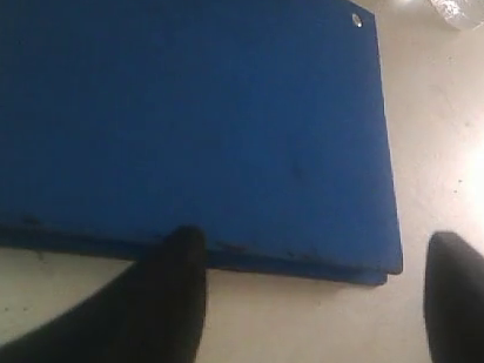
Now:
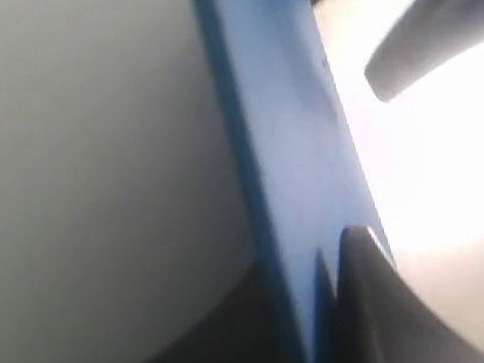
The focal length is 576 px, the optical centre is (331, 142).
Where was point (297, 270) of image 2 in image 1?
moved
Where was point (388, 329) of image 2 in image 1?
on the gripper
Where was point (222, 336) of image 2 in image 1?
on the gripper
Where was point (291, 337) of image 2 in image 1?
on the gripper
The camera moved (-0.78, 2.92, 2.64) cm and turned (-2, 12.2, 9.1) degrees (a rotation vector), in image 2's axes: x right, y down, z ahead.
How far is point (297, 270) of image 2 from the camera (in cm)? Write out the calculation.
Match in image 1: it moved, so can't triangulate
Depth ≈ 9.3 cm
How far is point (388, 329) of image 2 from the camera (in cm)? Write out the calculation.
Match in image 1: it moves with the camera, so can't triangulate
Depth ≈ 7.9 cm
